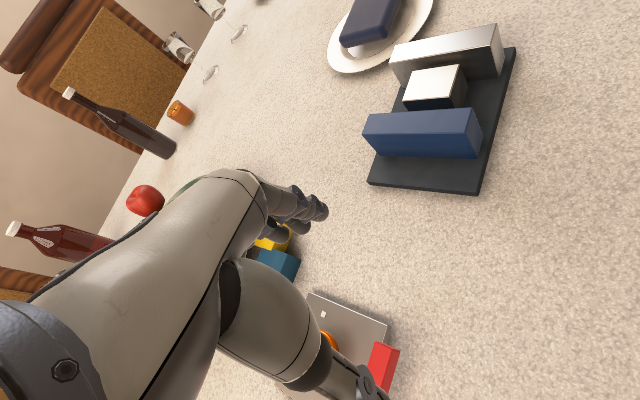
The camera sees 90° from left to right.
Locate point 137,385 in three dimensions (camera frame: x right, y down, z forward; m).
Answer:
(-0.035, 0.036, 0.063)

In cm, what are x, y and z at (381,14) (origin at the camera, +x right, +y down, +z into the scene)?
(12.5, -37.8, 65.8)

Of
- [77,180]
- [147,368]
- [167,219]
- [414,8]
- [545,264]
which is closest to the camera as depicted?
[147,368]

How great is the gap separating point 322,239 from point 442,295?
228 millimetres

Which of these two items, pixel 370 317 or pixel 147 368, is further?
pixel 370 317

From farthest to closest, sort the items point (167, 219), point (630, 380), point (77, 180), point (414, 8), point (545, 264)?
point (77, 180) → point (414, 8) → point (545, 264) → point (630, 380) → point (167, 219)

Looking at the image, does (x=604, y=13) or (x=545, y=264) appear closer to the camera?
(x=545, y=264)

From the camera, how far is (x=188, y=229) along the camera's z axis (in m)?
0.094

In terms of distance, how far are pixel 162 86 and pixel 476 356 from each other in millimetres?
1721

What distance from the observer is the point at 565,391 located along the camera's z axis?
0.321 metres

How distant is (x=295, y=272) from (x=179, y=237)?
1.648 ft

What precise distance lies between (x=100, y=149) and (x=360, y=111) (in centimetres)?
244.3

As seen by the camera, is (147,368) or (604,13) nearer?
(147,368)

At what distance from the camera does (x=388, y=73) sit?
0.659 meters

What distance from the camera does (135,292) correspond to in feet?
0.233

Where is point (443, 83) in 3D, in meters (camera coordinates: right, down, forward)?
(0.182, -0.172, 0.477)

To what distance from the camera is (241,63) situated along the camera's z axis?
1.105m

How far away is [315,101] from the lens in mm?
765

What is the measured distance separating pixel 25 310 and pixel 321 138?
65.5 cm

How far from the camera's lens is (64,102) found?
4.383ft

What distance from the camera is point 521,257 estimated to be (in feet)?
1.278

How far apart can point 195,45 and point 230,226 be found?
126.55 inches

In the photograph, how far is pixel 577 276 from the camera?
0.352 metres
